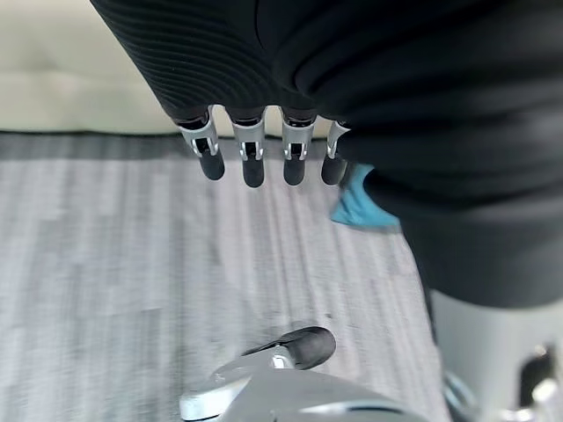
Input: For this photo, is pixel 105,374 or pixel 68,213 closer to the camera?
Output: pixel 105,374
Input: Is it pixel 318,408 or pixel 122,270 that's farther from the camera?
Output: I'd go with pixel 122,270.
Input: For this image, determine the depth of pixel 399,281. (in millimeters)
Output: 657 mm.
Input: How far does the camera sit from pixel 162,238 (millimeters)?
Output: Approximately 606 mm.
